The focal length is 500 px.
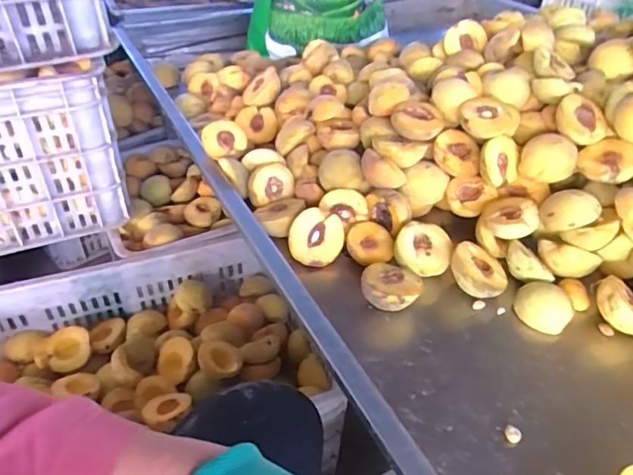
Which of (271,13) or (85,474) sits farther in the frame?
(271,13)

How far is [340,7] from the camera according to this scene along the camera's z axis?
1.030m

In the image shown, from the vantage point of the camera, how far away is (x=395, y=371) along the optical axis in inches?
20.04

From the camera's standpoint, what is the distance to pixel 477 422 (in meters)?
0.467

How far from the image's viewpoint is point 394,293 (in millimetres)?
539

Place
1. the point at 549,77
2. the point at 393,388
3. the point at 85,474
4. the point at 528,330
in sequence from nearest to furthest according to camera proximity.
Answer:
the point at 85,474
the point at 393,388
the point at 528,330
the point at 549,77

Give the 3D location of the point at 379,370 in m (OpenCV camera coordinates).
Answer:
(0.064, 0.136, 0.509)

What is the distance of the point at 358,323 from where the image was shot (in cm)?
59.1

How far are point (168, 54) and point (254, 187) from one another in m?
0.716

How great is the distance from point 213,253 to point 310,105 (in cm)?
30.7

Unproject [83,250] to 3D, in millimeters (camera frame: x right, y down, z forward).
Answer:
(-563, 32, 1211)

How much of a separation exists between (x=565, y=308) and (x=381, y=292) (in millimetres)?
206

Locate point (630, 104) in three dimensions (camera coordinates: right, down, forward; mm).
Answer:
(394, -168, 629)

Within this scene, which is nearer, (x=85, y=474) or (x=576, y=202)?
(x=85, y=474)

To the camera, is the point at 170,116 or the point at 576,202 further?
the point at 170,116

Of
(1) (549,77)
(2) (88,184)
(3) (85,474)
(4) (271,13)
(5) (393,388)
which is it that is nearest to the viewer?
(3) (85,474)

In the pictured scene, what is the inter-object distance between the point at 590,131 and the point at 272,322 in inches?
21.45

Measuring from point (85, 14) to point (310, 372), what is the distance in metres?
0.582

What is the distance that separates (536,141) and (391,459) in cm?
45.8

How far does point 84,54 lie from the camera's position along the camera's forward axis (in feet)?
2.170

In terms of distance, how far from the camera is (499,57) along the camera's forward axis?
76.8cm

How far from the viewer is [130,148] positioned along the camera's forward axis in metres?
1.107

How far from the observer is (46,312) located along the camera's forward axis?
31.67 inches
